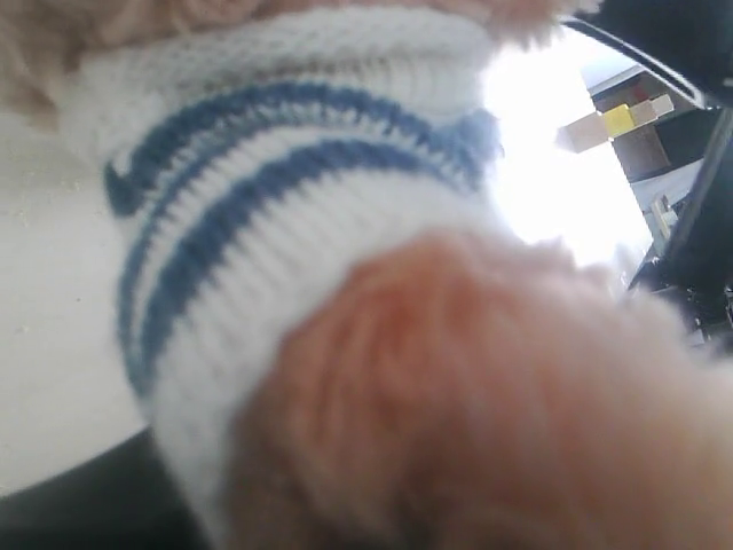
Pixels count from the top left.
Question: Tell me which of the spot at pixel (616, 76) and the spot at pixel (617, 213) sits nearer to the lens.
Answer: the spot at pixel (617, 213)

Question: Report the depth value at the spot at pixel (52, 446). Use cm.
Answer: around 22.1 centimeters

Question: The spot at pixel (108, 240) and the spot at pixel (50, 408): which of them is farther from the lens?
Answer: the spot at pixel (108, 240)

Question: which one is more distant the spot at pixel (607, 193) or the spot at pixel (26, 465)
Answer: the spot at pixel (607, 193)

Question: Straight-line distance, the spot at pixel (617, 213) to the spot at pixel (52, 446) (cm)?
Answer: around 164.6 centimeters

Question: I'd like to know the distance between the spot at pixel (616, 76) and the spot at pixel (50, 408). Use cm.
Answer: around 262.6 centimeters

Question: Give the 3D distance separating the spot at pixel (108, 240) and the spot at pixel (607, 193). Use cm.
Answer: around 155.1 centimeters

